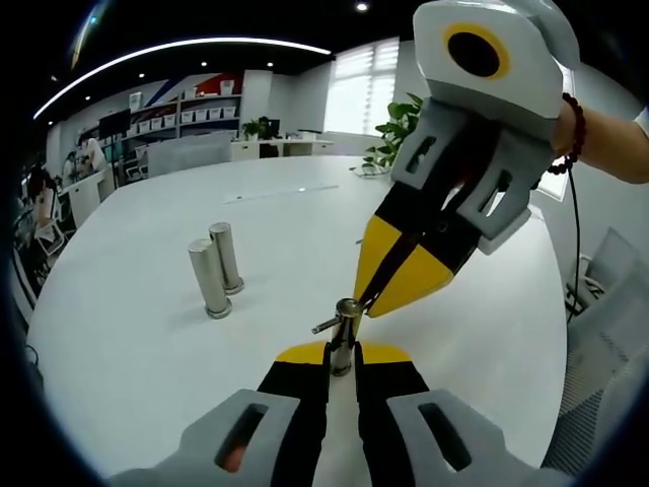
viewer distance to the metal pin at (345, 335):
10.7 centimeters
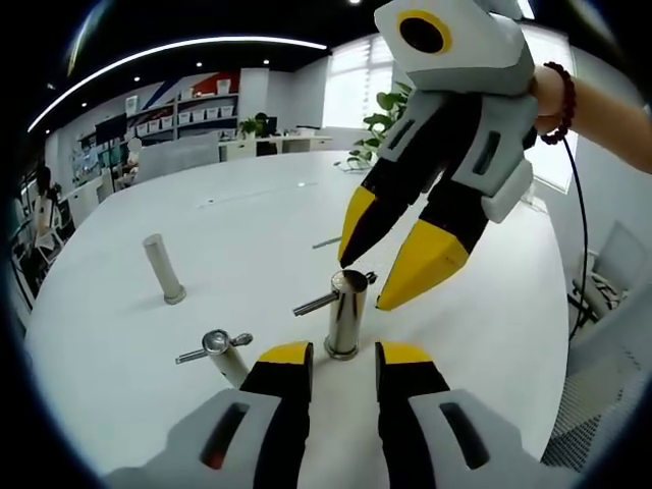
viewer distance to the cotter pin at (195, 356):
6.9 centimeters
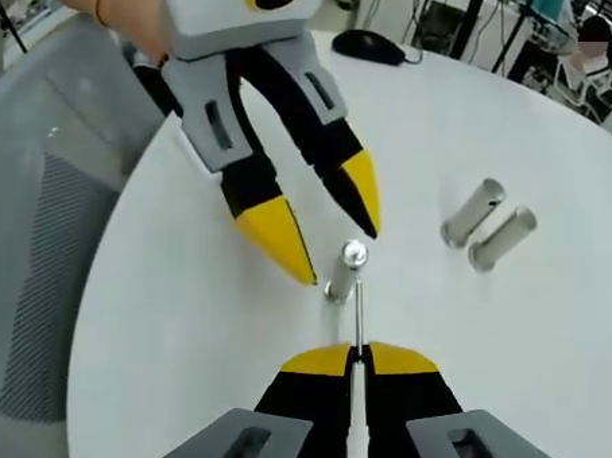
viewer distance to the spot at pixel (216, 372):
15.7 centimeters
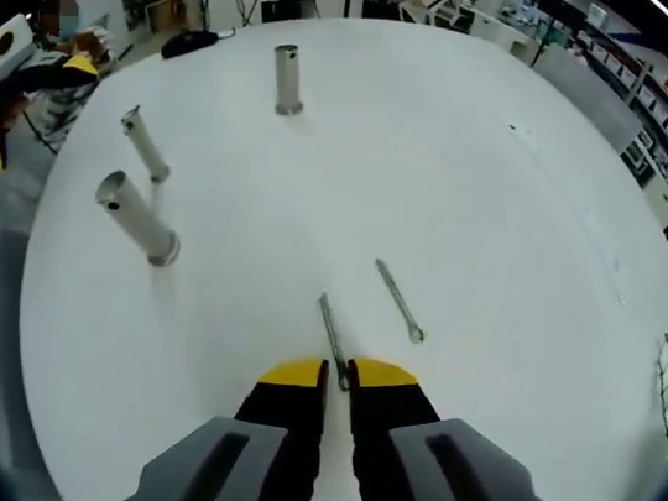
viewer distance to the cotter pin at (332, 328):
13.1 centimeters
